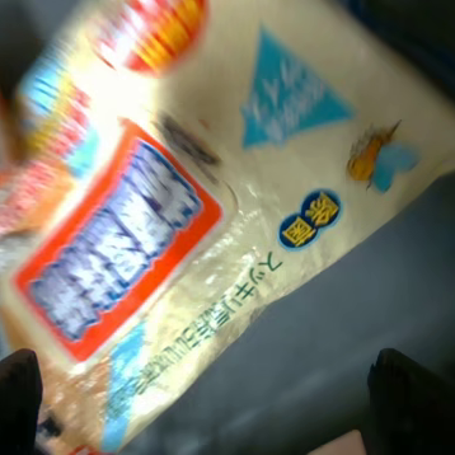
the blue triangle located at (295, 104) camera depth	11.3cm.
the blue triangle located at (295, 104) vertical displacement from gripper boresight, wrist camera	Up by 5.3cm.
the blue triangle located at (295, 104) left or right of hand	Right.
